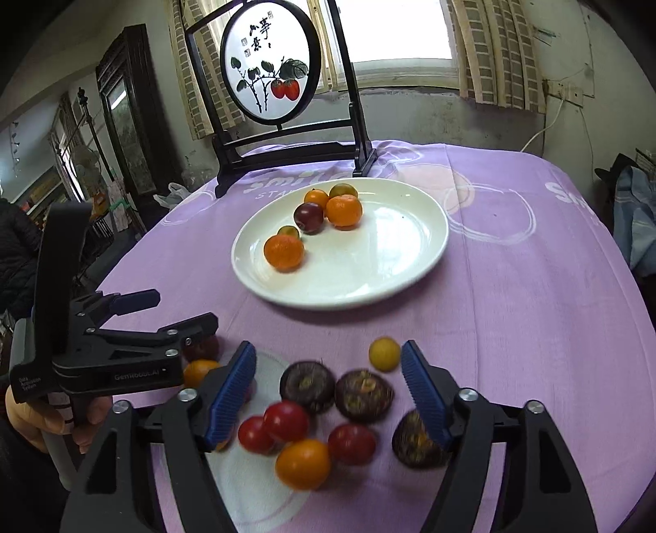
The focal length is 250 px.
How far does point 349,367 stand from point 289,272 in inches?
5.17

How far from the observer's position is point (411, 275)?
204mm

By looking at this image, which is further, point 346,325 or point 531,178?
point 531,178

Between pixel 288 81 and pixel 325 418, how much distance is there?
507 millimetres

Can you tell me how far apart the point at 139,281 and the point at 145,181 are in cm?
148.5

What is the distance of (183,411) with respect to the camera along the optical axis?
0.064m

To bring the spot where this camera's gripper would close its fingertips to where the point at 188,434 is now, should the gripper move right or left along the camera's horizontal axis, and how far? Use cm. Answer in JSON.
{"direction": "left", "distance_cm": 4.2}

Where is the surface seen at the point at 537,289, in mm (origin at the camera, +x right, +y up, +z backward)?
(212, -10, -193)

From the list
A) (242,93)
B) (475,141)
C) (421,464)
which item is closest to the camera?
(421,464)

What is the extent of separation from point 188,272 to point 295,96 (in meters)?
0.360

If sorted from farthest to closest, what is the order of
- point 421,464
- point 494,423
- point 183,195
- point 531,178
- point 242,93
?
point 183,195
point 242,93
point 531,178
point 421,464
point 494,423

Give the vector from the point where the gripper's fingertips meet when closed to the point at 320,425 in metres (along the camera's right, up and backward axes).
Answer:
(-0.008, -0.072, -0.035)

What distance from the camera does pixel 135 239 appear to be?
153.3 cm

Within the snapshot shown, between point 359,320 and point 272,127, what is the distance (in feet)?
3.925

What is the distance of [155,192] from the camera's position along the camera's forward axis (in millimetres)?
1325

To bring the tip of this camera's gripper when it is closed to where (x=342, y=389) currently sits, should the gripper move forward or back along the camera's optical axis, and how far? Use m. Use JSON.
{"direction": "forward", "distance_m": 0.033}

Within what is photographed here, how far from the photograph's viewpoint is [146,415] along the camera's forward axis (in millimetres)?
65

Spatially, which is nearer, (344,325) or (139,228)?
(344,325)

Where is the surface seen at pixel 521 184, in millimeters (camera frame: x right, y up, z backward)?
(328, 162, -316)

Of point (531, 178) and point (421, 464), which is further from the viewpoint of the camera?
point (531, 178)

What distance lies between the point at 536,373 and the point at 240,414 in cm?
24.8

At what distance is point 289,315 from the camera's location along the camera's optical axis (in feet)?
0.805

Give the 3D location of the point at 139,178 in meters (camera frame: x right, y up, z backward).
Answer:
(-1.336, 0.709, -1.301)

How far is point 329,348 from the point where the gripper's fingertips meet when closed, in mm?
86

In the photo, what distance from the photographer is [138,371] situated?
9.8 cm

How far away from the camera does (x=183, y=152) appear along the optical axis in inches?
51.89

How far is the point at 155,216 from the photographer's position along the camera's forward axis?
1.504m
